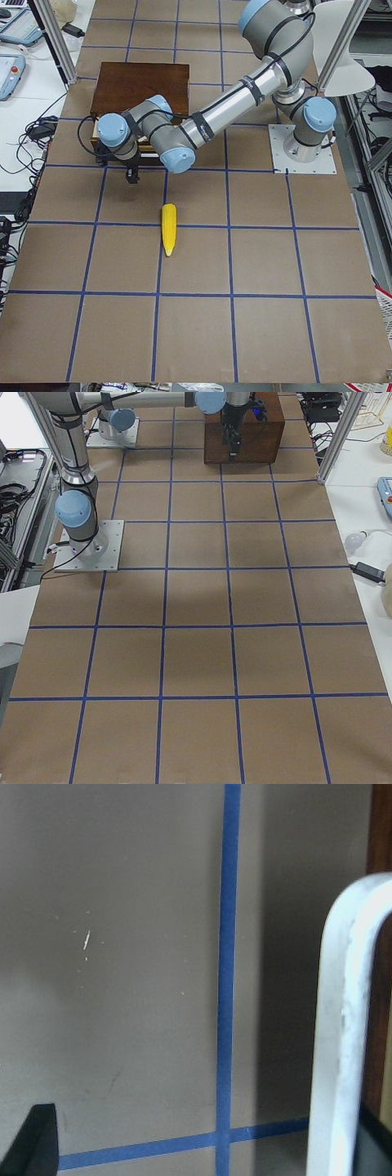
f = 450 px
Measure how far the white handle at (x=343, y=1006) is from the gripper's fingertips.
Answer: 6.4cm.
